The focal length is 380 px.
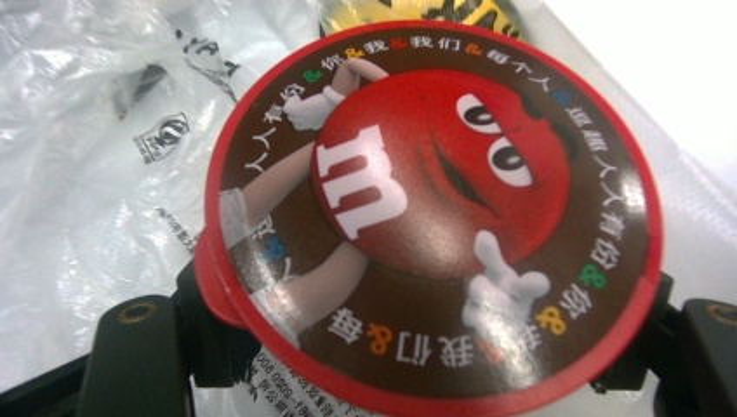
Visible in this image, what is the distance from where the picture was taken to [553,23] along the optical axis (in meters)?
0.13

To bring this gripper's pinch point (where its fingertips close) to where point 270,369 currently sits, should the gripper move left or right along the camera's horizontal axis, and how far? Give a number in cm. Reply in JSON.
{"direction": "left", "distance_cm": 3.8}

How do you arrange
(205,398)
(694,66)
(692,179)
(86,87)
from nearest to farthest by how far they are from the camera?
(205,398) < (86,87) < (692,179) < (694,66)

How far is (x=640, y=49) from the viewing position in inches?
7.34

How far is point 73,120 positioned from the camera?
0.14 m

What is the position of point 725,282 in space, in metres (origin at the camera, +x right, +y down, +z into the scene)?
(0.127, 0.026, 0.134)

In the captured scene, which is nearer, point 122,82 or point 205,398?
point 205,398

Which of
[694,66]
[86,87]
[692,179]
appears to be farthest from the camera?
[694,66]

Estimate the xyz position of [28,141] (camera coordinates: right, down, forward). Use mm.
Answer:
(-104, -20, 115)

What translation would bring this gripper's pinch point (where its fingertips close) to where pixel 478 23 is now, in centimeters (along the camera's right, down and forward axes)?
(3.7, -8.3, 4.4)

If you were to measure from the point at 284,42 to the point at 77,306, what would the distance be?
139 millimetres

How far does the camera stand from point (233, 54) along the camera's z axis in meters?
0.17

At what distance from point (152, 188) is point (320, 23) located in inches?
4.53

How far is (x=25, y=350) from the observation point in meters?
0.11

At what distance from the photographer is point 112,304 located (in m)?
0.12

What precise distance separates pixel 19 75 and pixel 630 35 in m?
0.26

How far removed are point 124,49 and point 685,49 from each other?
0.25 meters

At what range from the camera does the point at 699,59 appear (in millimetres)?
184

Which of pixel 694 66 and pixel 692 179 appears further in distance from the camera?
pixel 694 66

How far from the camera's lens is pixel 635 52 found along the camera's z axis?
0.18m

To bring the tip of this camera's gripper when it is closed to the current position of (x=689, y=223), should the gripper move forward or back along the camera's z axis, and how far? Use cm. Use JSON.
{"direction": "forward", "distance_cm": 3.1}

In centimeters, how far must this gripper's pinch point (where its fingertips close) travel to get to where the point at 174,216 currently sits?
7.5

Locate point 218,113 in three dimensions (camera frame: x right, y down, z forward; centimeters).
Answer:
(-5.5, -3.5, 14.0)

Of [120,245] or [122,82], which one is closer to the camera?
[120,245]

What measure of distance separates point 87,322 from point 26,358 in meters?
0.02

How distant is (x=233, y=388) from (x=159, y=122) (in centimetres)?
10.0

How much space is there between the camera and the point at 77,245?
0.402 feet
